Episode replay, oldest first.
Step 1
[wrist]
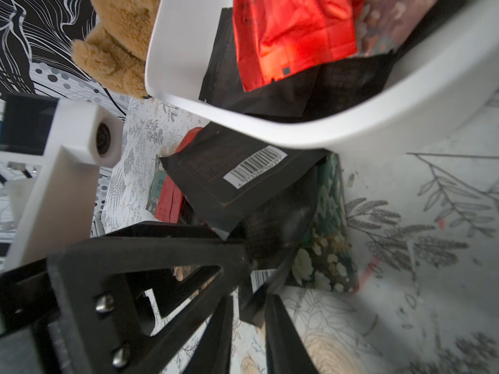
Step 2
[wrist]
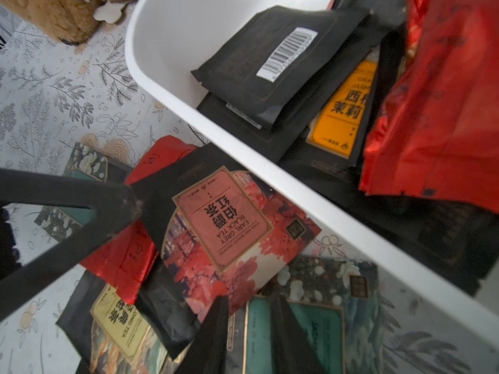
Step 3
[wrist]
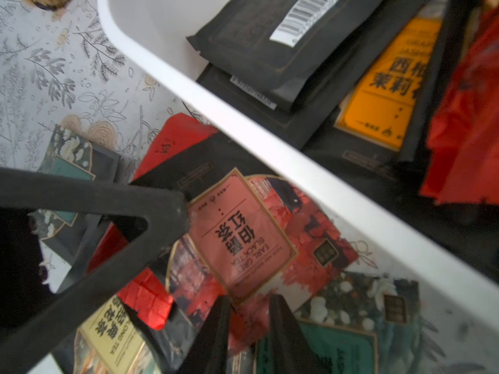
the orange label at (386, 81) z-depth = 79 mm.
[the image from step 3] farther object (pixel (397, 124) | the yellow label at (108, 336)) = The yellow label at (108, 336).
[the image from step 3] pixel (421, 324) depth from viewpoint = 85 mm.
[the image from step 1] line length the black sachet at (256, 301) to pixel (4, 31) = 680 mm.
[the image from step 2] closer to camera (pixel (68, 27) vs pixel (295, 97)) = Pixel (295, 97).
